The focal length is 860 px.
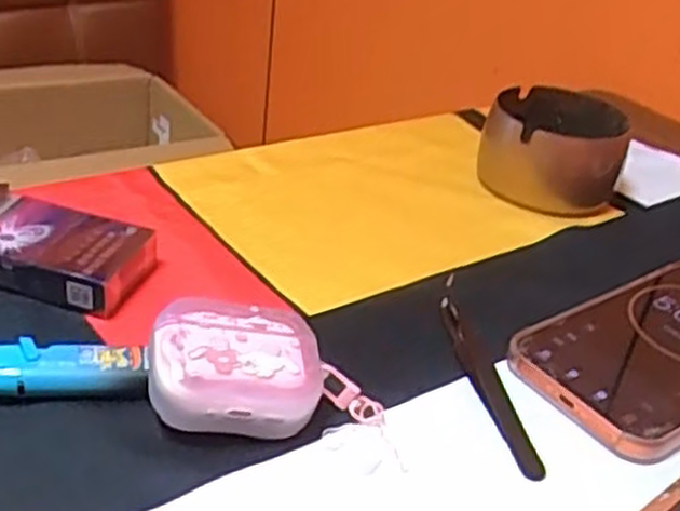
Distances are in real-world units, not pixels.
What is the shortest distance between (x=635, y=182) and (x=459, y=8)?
1236 mm

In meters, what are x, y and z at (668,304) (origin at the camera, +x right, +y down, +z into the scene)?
(0.162, 0.024, 0.424)

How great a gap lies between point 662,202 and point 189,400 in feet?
1.186

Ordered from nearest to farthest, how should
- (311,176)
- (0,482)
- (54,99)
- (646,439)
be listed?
1. (0,482)
2. (646,439)
3. (311,176)
4. (54,99)

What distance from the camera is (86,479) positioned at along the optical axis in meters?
0.307

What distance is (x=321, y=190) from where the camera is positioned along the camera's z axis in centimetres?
51.1

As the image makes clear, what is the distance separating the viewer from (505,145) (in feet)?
1.700

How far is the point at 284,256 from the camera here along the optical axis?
447 millimetres

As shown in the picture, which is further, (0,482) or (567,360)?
(567,360)

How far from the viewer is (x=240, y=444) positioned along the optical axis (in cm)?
32.7

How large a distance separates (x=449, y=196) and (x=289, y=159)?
10.1 cm

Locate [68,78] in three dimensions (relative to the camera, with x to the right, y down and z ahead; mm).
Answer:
(-343, -223, 1098)

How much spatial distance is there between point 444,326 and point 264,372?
11.0cm

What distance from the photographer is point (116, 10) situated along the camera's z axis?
127.1 centimetres

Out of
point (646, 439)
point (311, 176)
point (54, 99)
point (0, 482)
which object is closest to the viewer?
point (0, 482)

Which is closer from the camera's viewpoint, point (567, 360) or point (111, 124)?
point (567, 360)

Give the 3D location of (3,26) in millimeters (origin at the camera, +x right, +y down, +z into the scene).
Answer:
(-471, -321, 1221)

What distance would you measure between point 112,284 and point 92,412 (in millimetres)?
68

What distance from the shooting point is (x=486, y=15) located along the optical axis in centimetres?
171.7

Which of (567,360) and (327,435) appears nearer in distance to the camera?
(327,435)

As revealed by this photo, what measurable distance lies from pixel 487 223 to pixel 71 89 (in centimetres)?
74.1

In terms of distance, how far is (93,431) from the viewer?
0.327 meters

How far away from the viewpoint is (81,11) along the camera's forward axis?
1.229 m
